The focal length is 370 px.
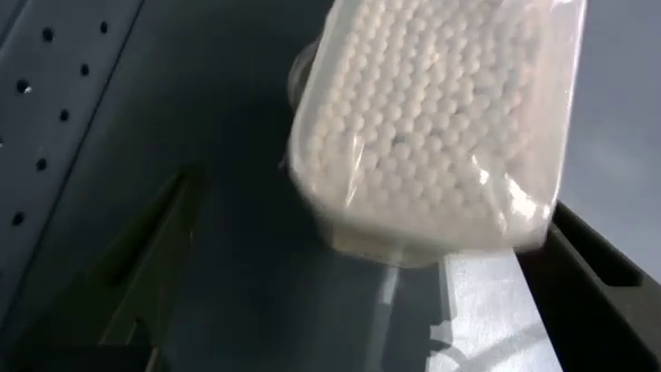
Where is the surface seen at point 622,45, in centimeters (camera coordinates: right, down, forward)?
(14.0, -6.7, 18.1)

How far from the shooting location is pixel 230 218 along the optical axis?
0.17 metres

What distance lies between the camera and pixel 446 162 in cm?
8.4

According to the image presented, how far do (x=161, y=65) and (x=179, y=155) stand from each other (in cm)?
5.7

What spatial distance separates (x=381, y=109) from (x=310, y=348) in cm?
11.0

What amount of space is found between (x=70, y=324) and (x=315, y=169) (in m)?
0.06

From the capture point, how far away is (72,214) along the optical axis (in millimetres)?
177

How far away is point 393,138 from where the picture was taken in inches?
3.38

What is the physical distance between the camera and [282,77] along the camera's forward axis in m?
0.19

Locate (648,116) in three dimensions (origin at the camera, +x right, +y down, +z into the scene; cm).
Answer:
(14.3, -3.1, 17.0)

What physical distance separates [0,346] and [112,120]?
0.11 m

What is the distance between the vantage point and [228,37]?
0.20 meters

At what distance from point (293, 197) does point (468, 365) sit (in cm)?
10.1

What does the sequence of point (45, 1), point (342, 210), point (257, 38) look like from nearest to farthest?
point (342, 210)
point (45, 1)
point (257, 38)

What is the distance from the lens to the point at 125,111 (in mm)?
195

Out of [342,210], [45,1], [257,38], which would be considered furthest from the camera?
[257,38]

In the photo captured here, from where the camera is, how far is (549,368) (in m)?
0.15

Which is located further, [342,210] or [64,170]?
[64,170]

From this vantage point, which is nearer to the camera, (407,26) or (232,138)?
(407,26)

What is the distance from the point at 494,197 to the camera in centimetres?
8.2

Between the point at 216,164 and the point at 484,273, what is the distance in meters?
0.13

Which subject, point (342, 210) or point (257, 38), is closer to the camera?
point (342, 210)

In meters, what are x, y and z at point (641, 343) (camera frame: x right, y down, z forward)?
(0.058, 0.029, 0.070)
